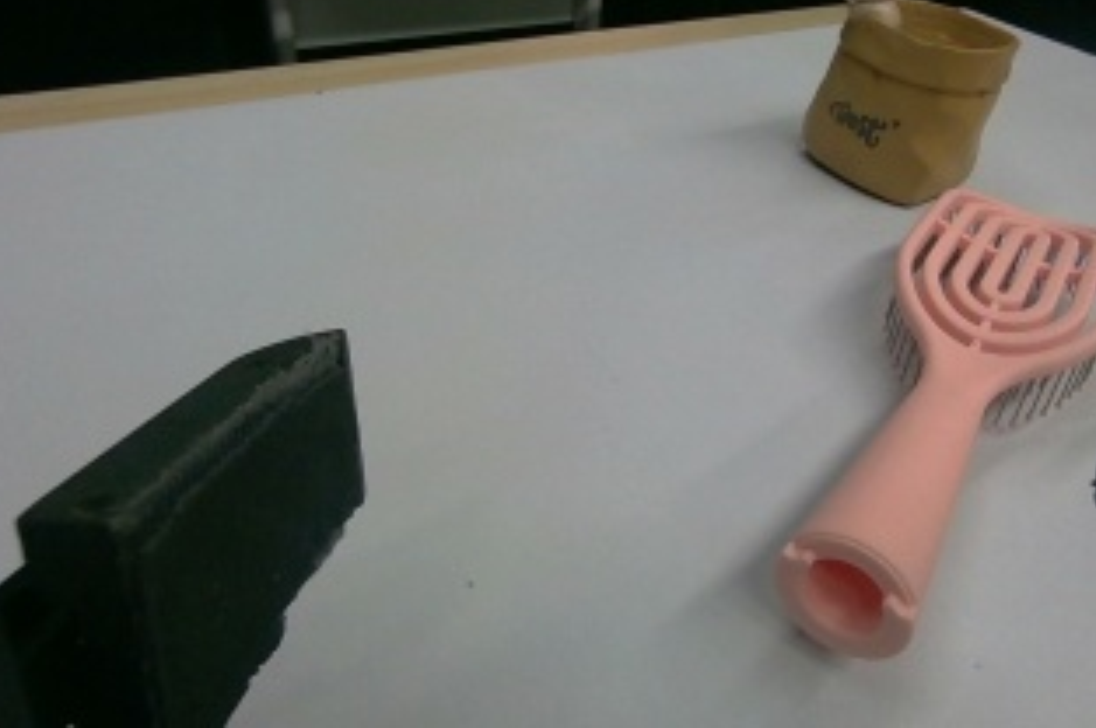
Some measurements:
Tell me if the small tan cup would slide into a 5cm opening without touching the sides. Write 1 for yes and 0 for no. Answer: 0
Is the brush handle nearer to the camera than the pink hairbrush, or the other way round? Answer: brush handle
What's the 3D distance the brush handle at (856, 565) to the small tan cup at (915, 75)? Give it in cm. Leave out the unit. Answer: 24.2
